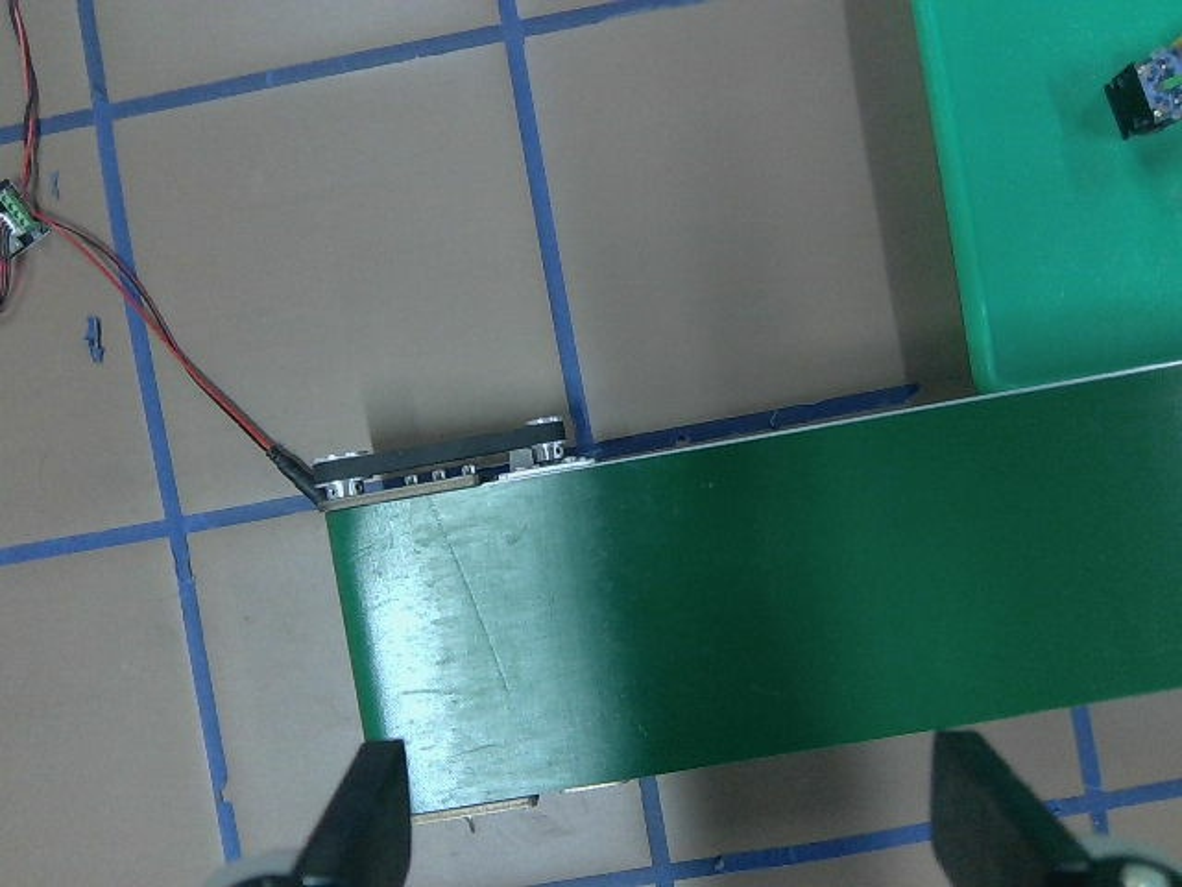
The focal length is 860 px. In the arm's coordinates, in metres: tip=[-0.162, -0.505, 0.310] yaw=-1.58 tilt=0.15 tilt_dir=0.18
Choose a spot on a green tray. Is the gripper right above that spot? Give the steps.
Green tray: at (1064, 211)
Spot straight below the gripper: (643, 586)
Error right in the image ≈ 0.236 m
Error up in the image ≈ 0.192 m
Image right, in the arm's axes = (cos(yaw), sin(yaw)) = (cos(-1.58), sin(-1.58)) = (-0.009, -1.000)
Image up, in the arm's axes = (-sin(yaw), cos(yaw)) = (1.000, -0.009)
Move = error right × image right + error up × image up = 0.236 × (-0.009, -1.000) + 0.192 × (1.000, -0.009) = (0.190, -0.238) m
New position = tip + move = (-0.162, -0.505) + (0.190, -0.238) = (0.028, -0.743) m
Distance to move = √(0.190² + (-0.238)²) = 0.305 m
Lined up (within 0.02 m)? 0.305 ≥ 0.02, so no
